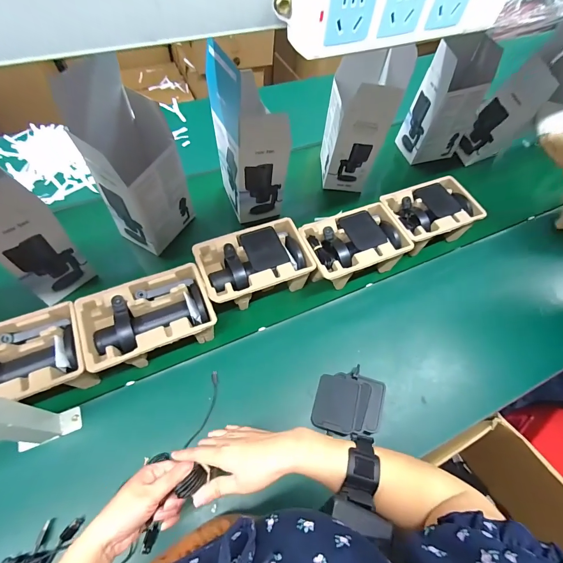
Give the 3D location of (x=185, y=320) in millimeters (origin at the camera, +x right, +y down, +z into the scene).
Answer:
(-177, 71, 589)

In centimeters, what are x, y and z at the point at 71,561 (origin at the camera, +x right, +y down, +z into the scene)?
(-21.0, 28.0, 32.0)

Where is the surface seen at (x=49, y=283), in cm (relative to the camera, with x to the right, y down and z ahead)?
(-46.3, 0.4, 64.0)

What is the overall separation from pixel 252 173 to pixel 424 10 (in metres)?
0.517

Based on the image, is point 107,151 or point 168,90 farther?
point 168,90

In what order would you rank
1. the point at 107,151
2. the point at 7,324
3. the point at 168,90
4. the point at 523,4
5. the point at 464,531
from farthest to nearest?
the point at 523,4 > the point at 168,90 > the point at 107,151 > the point at 7,324 > the point at 464,531

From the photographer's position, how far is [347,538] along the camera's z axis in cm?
24.3

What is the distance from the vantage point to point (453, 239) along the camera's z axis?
0.852 m

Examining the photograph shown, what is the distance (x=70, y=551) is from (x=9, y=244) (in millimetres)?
469

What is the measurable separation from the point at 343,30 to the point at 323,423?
575 millimetres

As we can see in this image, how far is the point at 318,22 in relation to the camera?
200mm

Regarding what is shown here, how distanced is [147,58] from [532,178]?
69.55 inches

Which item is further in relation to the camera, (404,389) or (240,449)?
(404,389)

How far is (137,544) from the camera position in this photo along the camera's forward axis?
1.623 ft

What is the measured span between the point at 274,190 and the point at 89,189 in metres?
0.495

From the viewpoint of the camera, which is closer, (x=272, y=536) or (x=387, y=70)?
(x=272, y=536)

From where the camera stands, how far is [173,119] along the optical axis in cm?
102.5

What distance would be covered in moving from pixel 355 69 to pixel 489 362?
760 mm

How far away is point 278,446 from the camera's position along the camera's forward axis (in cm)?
35.3

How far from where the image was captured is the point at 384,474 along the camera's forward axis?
364 millimetres

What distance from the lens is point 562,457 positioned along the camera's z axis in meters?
0.847

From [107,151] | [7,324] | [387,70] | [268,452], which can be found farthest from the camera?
[387,70]

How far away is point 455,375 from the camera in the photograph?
2.240 feet
